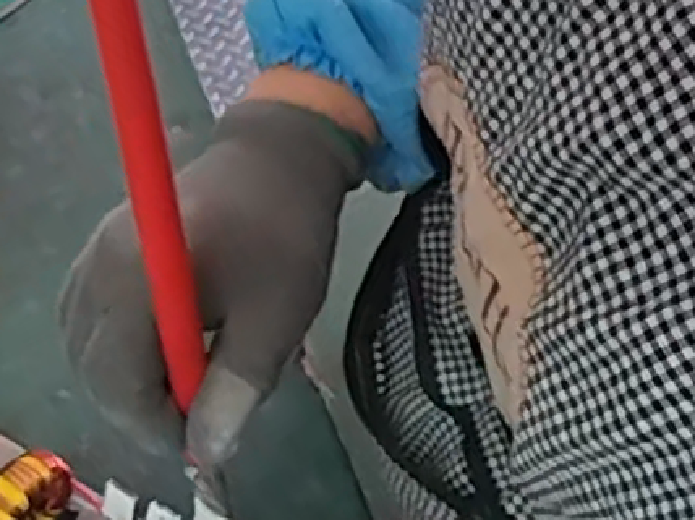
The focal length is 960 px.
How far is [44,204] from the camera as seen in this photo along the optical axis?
1.879 ft

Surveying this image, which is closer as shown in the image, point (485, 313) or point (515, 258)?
point (515, 258)

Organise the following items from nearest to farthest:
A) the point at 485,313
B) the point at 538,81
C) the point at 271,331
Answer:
the point at 538,81
the point at 485,313
the point at 271,331

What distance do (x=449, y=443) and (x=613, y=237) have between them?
7.40 inches

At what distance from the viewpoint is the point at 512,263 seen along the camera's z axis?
24.9 cm

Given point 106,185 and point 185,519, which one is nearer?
point 185,519

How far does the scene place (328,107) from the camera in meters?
0.36

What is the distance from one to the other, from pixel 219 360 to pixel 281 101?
4.12 inches

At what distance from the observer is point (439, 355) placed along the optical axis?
1.227 ft

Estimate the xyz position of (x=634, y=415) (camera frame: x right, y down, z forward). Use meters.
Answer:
(0.060, 0.033, 0.202)

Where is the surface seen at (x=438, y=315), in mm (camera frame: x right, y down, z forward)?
(36, 22, 380)

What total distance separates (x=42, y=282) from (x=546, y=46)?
396 mm

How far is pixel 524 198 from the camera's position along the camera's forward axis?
0.23m

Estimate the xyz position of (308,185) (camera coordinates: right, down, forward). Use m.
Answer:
(-0.014, -0.027, 0.348)

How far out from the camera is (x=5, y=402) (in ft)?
1.65

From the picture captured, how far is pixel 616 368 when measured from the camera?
204 millimetres

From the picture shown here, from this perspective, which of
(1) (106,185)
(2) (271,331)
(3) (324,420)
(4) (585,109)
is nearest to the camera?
(4) (585,109)

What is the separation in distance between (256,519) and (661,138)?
0.32 metres

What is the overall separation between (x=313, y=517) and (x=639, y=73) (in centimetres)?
31.9

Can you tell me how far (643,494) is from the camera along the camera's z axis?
0.21 metres

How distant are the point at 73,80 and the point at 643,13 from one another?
1.654 feet

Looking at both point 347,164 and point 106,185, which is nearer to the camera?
point 347,164

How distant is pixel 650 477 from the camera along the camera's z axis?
0.20 m
